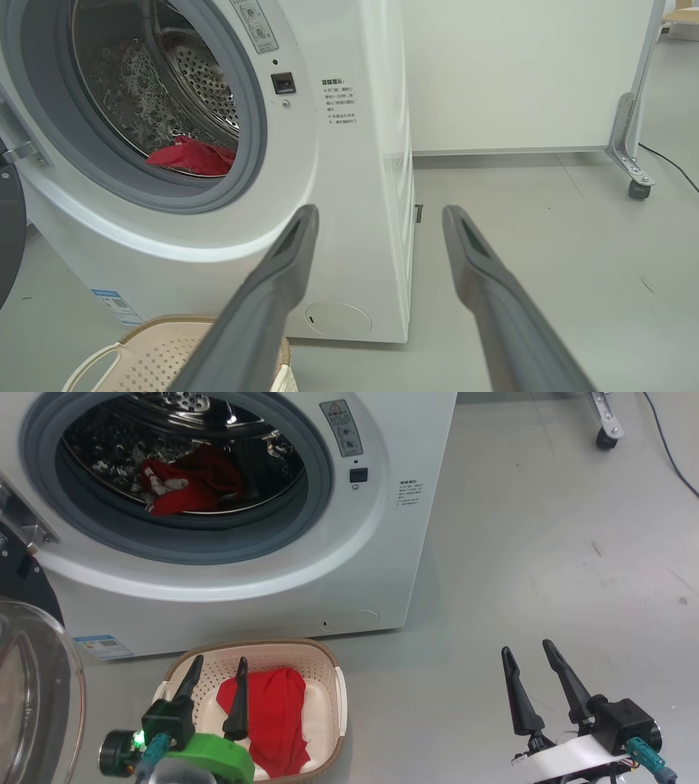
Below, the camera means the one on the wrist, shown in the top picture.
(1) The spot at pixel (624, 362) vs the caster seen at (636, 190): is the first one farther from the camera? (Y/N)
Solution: N
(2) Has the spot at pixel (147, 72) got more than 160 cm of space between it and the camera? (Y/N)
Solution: N
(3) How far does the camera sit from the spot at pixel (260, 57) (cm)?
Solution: 33.3 cm
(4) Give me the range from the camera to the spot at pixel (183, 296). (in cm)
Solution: 55.9 cm
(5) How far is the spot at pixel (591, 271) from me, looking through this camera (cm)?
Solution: 62.5 cm
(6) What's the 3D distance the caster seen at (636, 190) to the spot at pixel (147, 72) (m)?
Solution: 1.206 m
